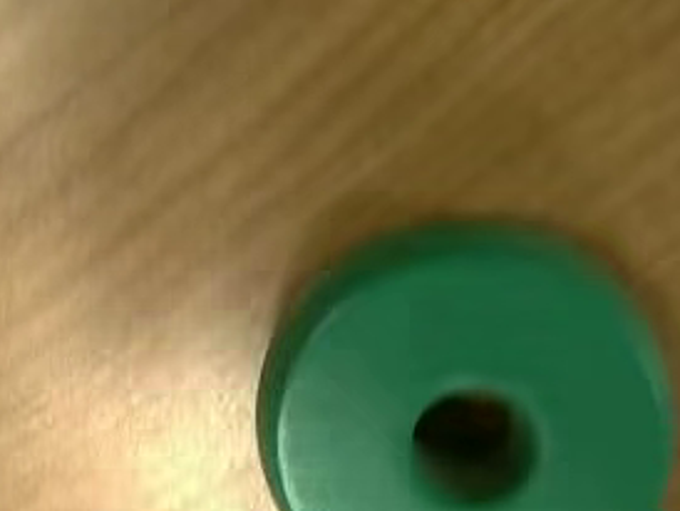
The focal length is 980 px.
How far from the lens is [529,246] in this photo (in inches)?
5.29

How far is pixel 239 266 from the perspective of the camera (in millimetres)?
151

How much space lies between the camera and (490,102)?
0.14 metres

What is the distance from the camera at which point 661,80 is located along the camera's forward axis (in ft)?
0.47

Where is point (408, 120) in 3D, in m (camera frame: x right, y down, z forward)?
(0.010, -0.020, 0.146)

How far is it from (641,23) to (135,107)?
7.6 cm

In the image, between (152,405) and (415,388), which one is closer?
(415,388)

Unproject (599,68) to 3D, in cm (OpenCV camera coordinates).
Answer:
(3.8, -2.8, 14.3)

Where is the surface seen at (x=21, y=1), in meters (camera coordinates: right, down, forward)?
(-0.049, -0.039, 0.141)

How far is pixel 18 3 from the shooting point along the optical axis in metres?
0.14

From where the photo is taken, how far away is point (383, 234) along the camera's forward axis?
0.485ft

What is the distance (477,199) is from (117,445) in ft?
0.23

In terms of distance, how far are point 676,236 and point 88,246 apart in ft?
0.29

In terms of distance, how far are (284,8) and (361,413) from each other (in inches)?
2.33

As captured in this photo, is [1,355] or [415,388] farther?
[1,355]

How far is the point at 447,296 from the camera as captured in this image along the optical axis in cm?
13.2

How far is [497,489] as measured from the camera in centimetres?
14.1

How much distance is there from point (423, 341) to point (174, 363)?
4.4 cm

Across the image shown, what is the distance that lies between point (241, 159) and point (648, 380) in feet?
0.21

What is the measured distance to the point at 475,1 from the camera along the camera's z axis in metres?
0.14
